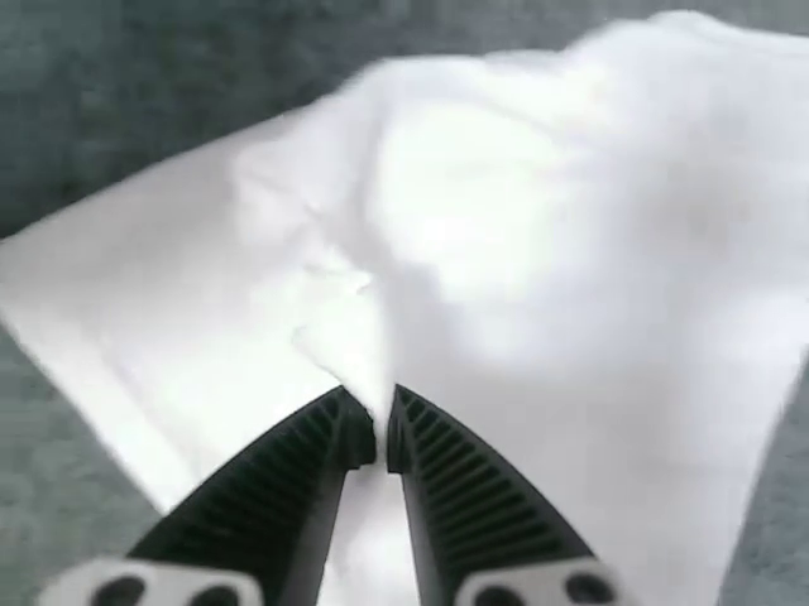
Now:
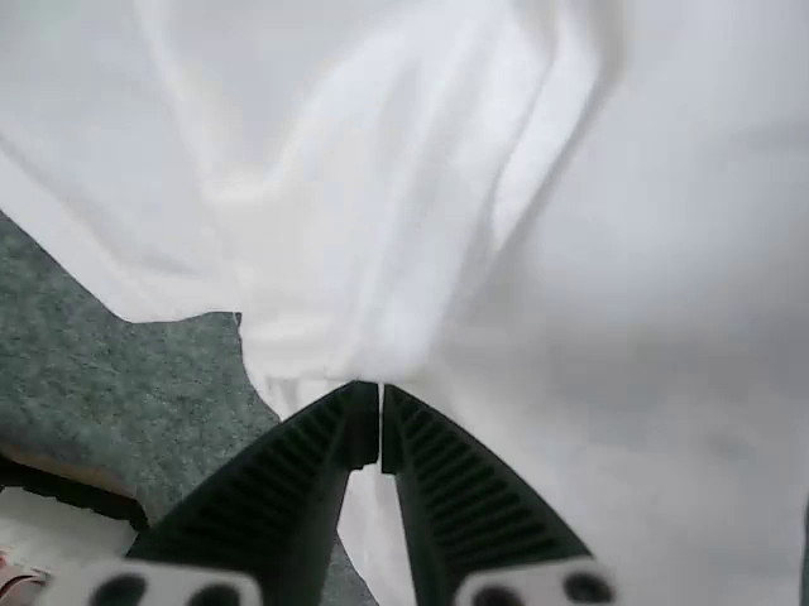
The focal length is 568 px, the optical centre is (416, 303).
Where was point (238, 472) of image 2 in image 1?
on the gripper
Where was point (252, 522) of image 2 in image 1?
on the gripper
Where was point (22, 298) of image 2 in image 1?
[76, 515]
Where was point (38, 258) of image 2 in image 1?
[114, 482]
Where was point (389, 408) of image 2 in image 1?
on the gripper
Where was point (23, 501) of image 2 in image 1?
out of view
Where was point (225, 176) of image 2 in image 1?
hidden
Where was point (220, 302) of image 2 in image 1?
hidden
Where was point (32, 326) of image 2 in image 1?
[72, 539]
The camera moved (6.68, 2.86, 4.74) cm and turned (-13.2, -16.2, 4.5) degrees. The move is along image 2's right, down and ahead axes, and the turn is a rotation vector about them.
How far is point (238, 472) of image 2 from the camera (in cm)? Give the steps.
Same point in image 1: it moves with the camera, so can't triangulate
Depth ≈ 9.7 cm
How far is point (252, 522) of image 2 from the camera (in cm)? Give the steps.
Same point in image 1: it moves with the camera, so can't triangulate
Depth ≈ 8.8 cm
